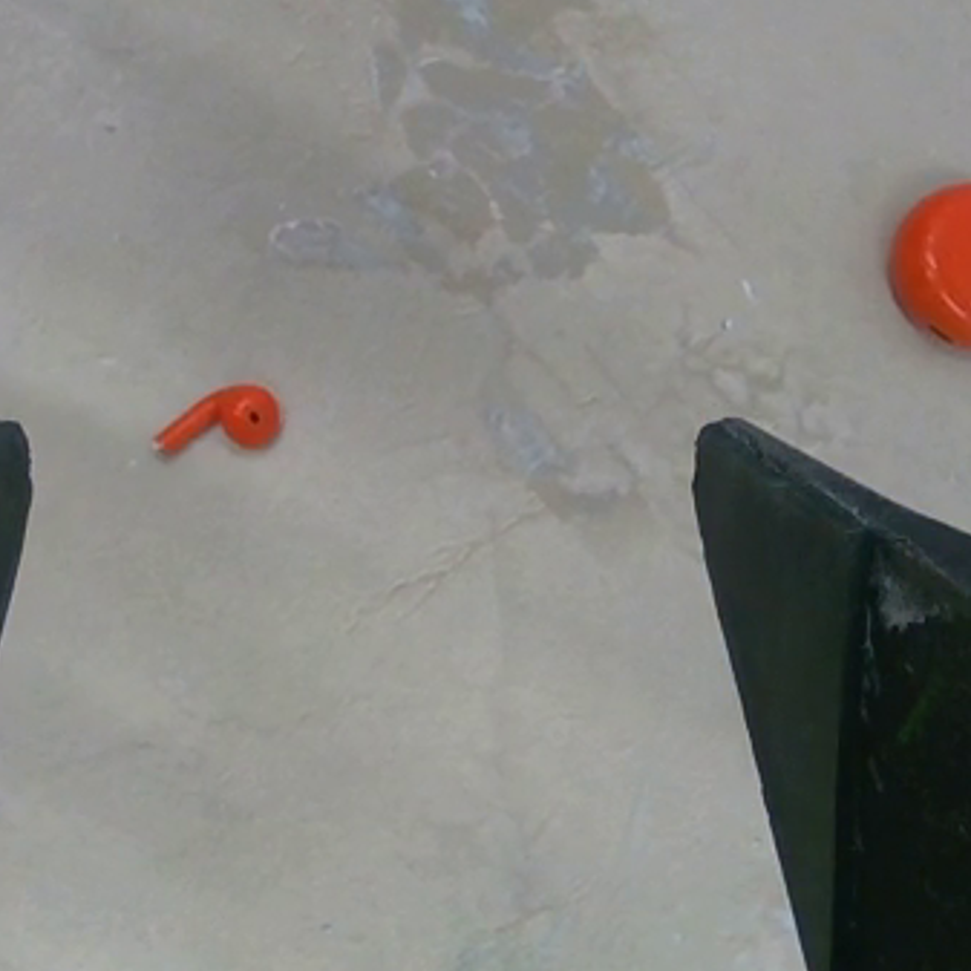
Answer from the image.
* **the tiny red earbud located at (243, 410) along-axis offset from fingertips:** 8.2 cm
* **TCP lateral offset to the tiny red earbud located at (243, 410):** Left: 3.0 cm
